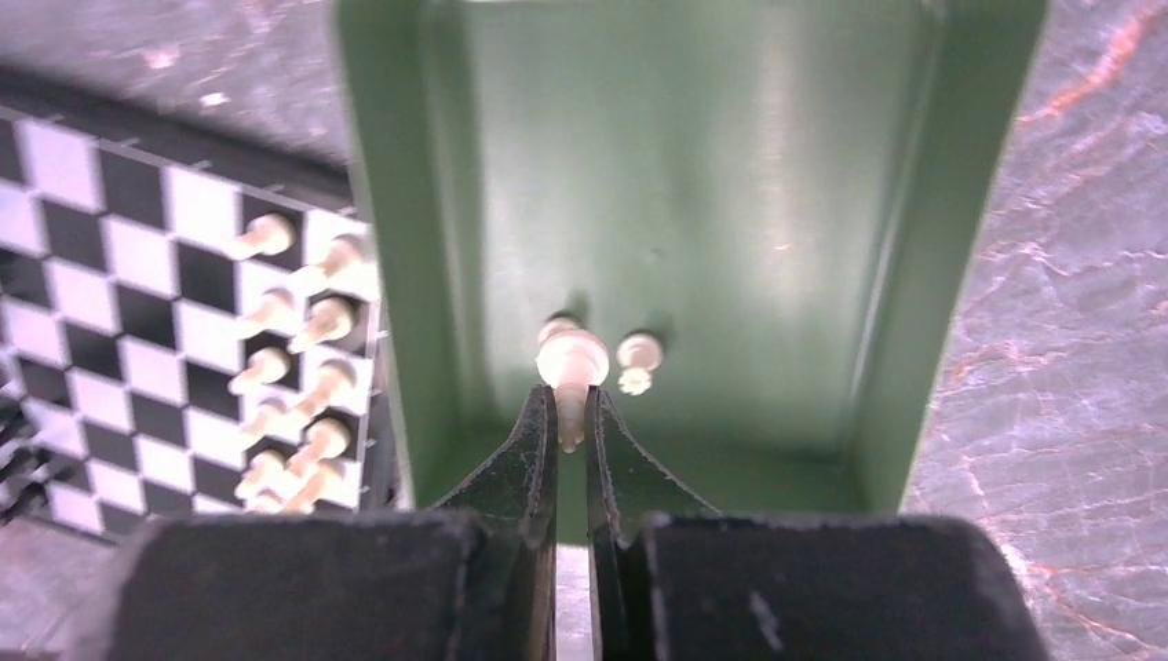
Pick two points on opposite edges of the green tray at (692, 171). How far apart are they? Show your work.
True size ≈ 18.1 cm
Edge pixels: (380, 256), (967, 256)
Apparent size = 967 - 380 = 587 px
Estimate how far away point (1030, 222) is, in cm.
20.9
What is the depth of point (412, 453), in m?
0.233
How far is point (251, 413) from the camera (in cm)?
29.5
